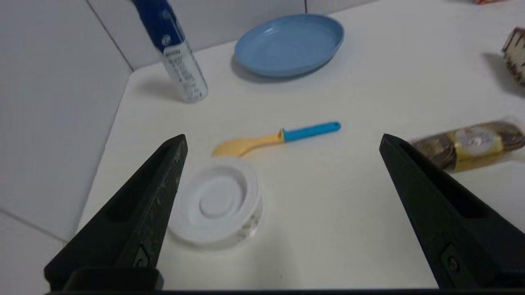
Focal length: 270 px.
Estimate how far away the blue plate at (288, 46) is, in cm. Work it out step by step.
Real size ≈ 19.0 cm
Edges: (235, 57), (343, 35)
Apparent size = √((343 - 235)² + (57 - 35)²) = 110 px
Depth = focal length × real size / apparent size = 270 × 19.0 / 110 = 46.6 cm
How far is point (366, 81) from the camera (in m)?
0.386
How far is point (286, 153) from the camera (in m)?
0.330
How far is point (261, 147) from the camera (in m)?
0.346
